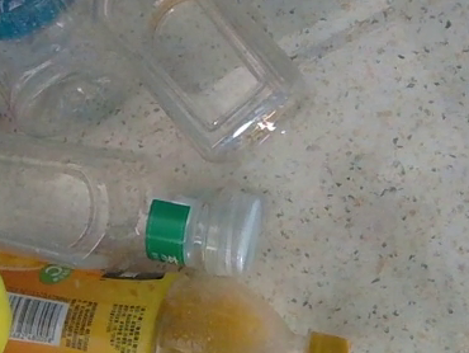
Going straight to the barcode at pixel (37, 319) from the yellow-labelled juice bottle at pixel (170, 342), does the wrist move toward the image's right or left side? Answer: left
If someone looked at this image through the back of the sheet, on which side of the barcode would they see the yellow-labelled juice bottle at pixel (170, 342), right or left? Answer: left
